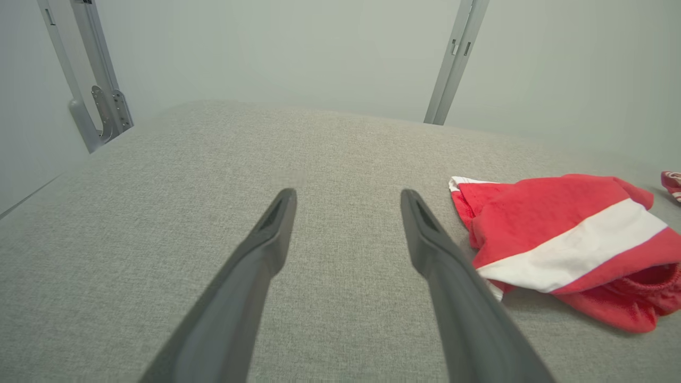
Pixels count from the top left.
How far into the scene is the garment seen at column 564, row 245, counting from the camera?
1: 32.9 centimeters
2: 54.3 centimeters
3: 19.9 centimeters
3
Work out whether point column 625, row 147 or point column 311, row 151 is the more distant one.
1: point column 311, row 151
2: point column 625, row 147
2
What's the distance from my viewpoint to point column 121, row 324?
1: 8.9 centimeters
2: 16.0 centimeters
2
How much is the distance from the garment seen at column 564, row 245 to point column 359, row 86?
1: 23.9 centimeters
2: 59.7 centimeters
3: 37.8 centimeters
2
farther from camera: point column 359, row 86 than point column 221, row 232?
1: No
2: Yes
2
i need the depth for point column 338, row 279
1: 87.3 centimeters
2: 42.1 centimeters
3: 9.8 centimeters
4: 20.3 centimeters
4
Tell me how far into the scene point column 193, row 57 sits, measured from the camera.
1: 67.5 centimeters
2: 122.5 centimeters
1
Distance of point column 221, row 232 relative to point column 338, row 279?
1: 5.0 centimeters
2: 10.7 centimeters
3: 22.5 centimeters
2
